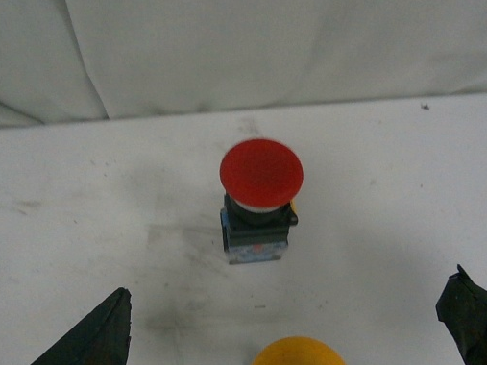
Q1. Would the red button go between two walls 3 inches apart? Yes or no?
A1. Yes.

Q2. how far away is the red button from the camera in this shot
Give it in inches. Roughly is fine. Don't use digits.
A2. Seven inches.

